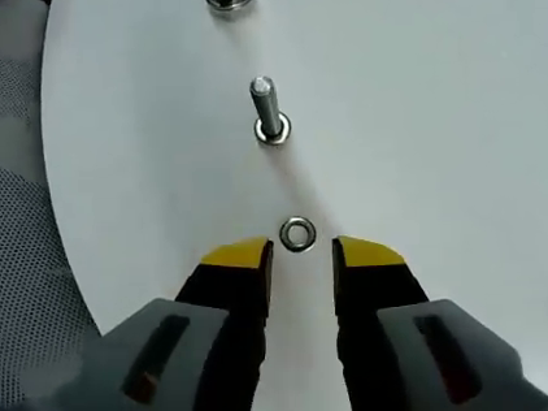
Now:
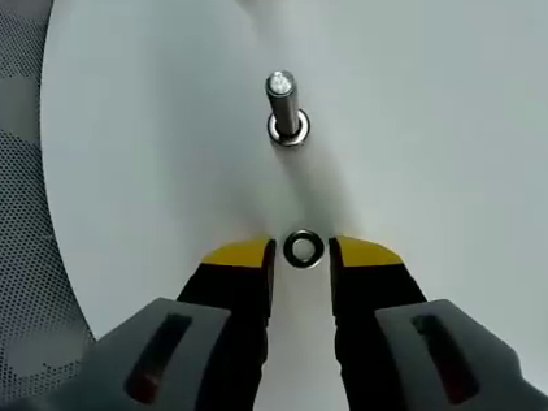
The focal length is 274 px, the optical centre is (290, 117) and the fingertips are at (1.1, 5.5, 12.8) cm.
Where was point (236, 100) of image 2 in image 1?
[224, 111]
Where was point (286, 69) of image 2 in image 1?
[266, 76]
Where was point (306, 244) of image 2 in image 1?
[300, 230]
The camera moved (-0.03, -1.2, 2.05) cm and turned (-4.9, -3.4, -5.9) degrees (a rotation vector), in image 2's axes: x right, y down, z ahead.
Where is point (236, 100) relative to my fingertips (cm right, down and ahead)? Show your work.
In image 1: (224, 111)
Lens distortion: small
Corrected for the turn = (224, 111) rotated by (4.9, 3.4, 5.9) degrees = (243, 82)
Parallax in y = 82 - 100 = -18 px
Pixels from centre = 82 - 117 = -35 px
Depth = (focal length · move down - pixels from centre · move ahead) / parallax = (274 · (-1.2) - (-35) · 2.05) / (-18) = (-328.8 - (-71.75)) / (-18) = -257.05 / (-18) = 14.3 cm
Right of the camera = (x - centre x) · depth / focal length = (236 - 290) · 14.3 / 274 = -2.8 cm
Down from the camera = (y - centre y) · depth / focal length = (100 - 117) · 14.3 / 274 = -0.9 cm
Offset = (right, down, depth) - fingertips = (-2.8, -0.9, 14.3) - (1.1, 5.5, 12.8) = (-3.9, -6.4, 1.5) cm
If I closed now, would that point be between the fingertips? no
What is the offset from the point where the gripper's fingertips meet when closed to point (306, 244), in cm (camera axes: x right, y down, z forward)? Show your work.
In image 1: (300, 230)
Lens distortion: small
Corrected for the turn = (300, 230) rotated by (4.9, 3.4, 5.9) degrees = (306, 205)
Parallax in y = 205 - 244 = -39 px
Pixels from centre = 205 - 117 = 88 px
Depth = (focal length · move down - pixels from centre · move ahead) / parallax = (274 · (-1.2) - 88 · 2.05) / (-39) = (-328.8 - 180.4) / (-39) = -509.2 / (-39) = 13.1 cm
Right of the camera ≈ 0.8 cm
Down from the camera ≈ 6.5 cm
Offset = (right, down, depth) - fingertips = (0.8, 6.5, 13.1) - (1.1, 5.5, 12.8) = (-0.3, 1.0, 0.3) cm
If I closed now, would that point be between the fingertips? maybe
